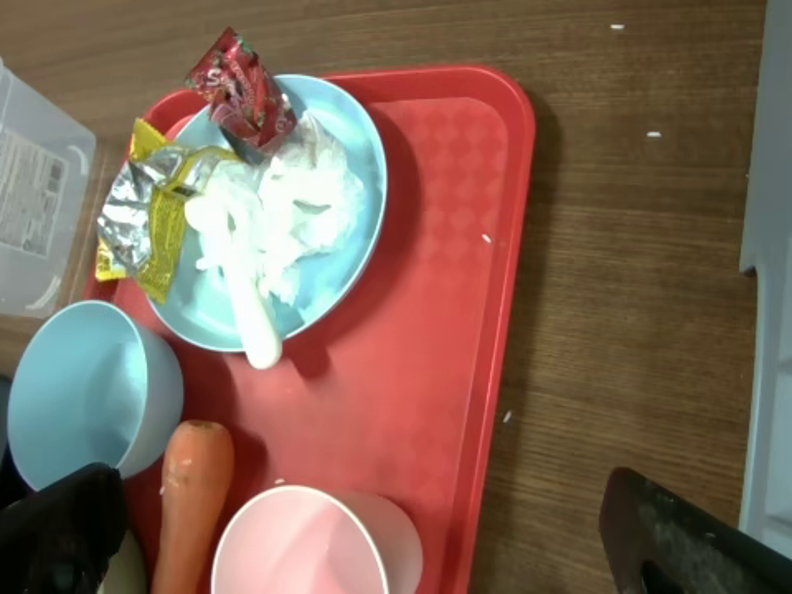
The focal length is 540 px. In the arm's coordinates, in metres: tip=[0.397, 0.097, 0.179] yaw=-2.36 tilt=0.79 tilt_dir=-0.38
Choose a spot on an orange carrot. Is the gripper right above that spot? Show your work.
Orange carrot: at (200, 452)
Where the gripper would land: (498, 465)
Offset right in the image ≈ -0.153 m
Offset up in the image ≈ 0.004 m
Image right, in the arm's axes = (cos(yaw), sin(yaw)) = (cos(-2.36), sin(-2.36)) = (-0.710, -0.704)
Image up, in the arm's axes = (-sin(yaw), cos(yaw)) = (0.704, -0.710)
Move = offset right × image right + offset up × image up = -0.153 × (-0.710, -0.704) + 0.004 × (0.704, -0.710) = (0.111, 0.105) m
Goal = tip + move = (0.397, 0.097) + (0.111, 0.105) = (0.508, 0.202) m
Distance to move = √(0.111² + 0.105²) = 0.153 m
Lined up (within 0.02 m)? 0.153 ≥ 0.02, so no
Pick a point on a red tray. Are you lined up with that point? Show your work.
Red tray: at (365, 418)
Where the gripper would land: (498, 465)
Offset right in the image ≈ -0.070 m
Offset up in the image ≈ 0.023 m
Image right, in the arm's axes = (cos(yaw), sin(yaw)) = (cos(-2.36), sin(-2.36)) = (-0.710, -0.704)
Image up, in the arm's axes = (-sin(yaw), cos(yaw)) = (0.704, -0.710)
Move = offset right × image right + offset up × image up = -0.070 × (-0.710, -0.704) + 0.023 × (0.704, -0.710) = (0.066, 0.033) m
Goal = tip + move = (0.397, 0.097) + (0.066, 0.033) = (0.463, 0.130) m
Distance to move = √(0.066² + 0.033²) = 0.074 m
Lined up (within 0.02 m)? 0.074 ≥ 0.02, so no
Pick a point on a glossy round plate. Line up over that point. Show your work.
Glossy round plate: at (195, 315)
Where the gripper would land: (498, 465)
Offset right in the image ≈ -0.189 m
Offset up in the image ≈ 0.090 m
Image right, in the arm's axes = (cos(yaw), sin(yaw)) = (cos(-2.36), sin(-2.36)) = (-0.710, -0.704)
Image up, in the arm's axes = (-sin(yaw), cos(yaw)) = (0.704, -0.710)
Move = offset right × image right + offset up × image up = -0.189 × (-0.710, -0.704) + 0.090 × (0.704, -0.710) = (0.198, 0.069) m
Goal = tip + move = (0.397, 0.097) + (0.198, 0.069) = (0.595, 0.166) m
Distance to move = √(0.198² + 0.069²) = 0.210 m
Lined up already (within 0.02 m)? 0.210 ≥ 0.02, so no
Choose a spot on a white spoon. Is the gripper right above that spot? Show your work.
White spoon: at (203, 208)
Where the gripper would land: (498, 465)
Offset right in the image ≈ -0.174 m
Offset up in the image ≈ 0.156 m
Image right, in the arm's axes = (cos(yaw), sin(yaw)) = (cos(-2.36), sin(-2.36)) = (-0.710, -0.704)
Image up, in the arm's axes = (-sin(yaw), cos(yaw)) = (0.704, -0.710)
Move = offset right × image right + offset up × image up = -0.174 × (-0.710, -0.704) + 0.156 × (0.704, -0.710) = (0.233, 0.012) m
Goal = tip + move = (0.397, 0.097) + (0.233, 0.012) = (0.630, 0.109) m
Distance to move = √(0.233² + 0.012²) = 0.233 m
Lined up (within 0.02 m)? 0.233 ≥ 0.02, so no
